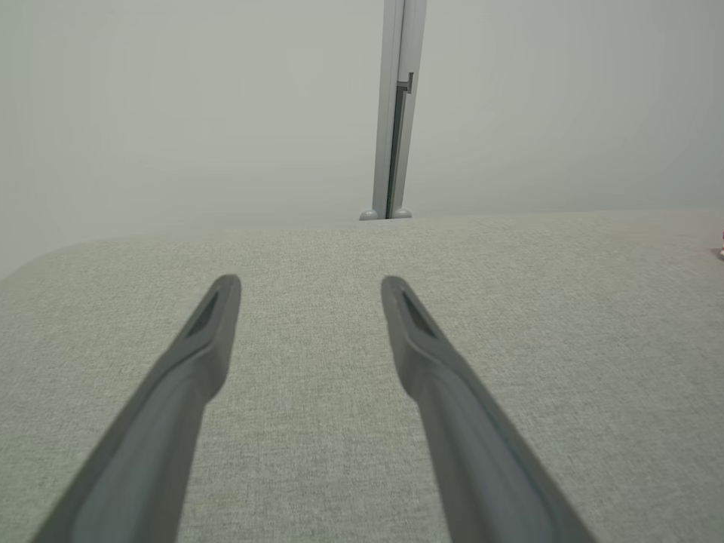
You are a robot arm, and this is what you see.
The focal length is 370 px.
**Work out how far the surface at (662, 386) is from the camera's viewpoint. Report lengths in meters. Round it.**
0.26 m or so.

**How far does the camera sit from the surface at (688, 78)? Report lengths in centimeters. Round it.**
About 73 cm.

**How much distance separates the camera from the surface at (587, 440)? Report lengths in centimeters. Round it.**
Depth: 22 cm.

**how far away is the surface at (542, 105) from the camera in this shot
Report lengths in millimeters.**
Maybe 727 mm.

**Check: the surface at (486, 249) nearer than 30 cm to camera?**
no

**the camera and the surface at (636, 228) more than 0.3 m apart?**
yes

